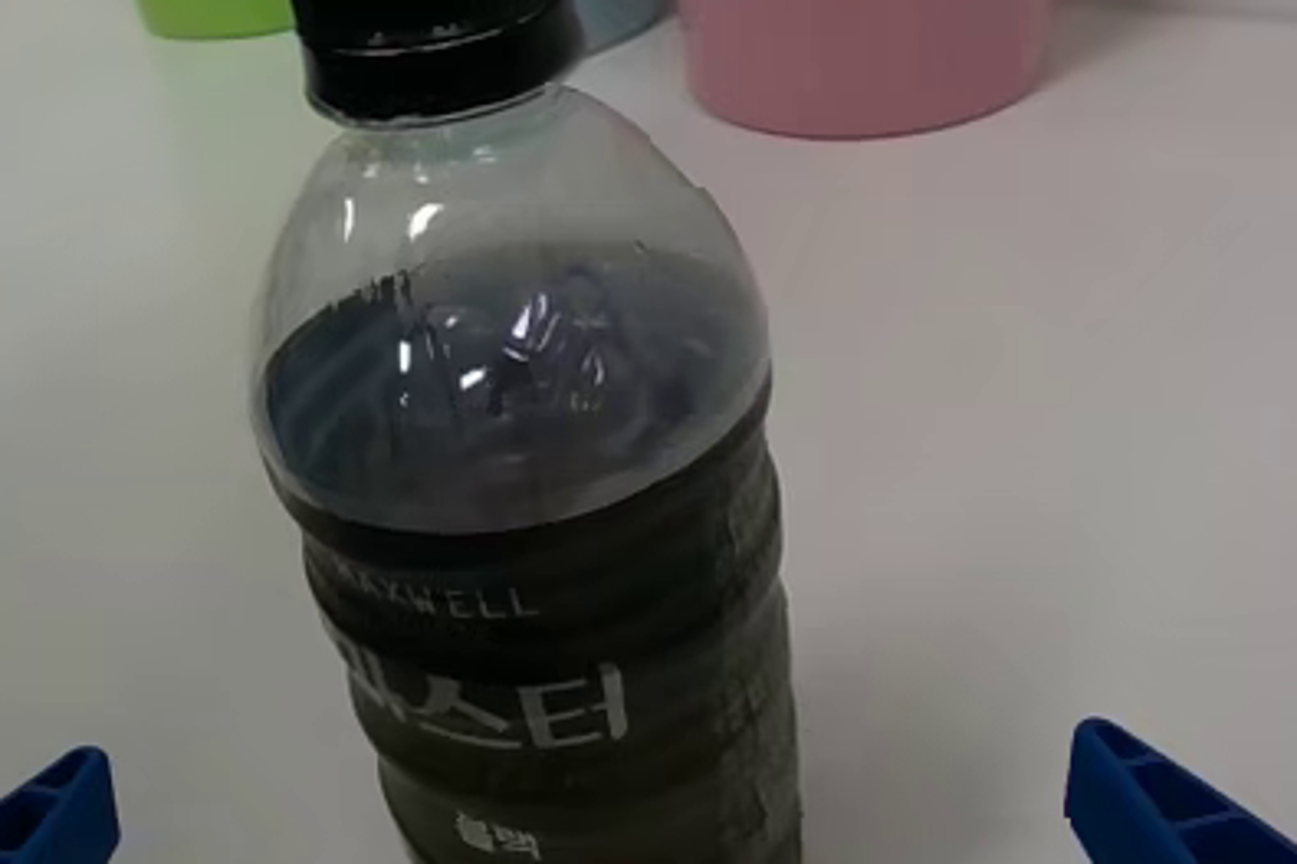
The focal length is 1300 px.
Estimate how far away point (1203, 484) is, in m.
0.310
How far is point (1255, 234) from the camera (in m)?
0.401
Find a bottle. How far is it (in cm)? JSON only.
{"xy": [513, 415], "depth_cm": 14.6}
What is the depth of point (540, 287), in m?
0.146
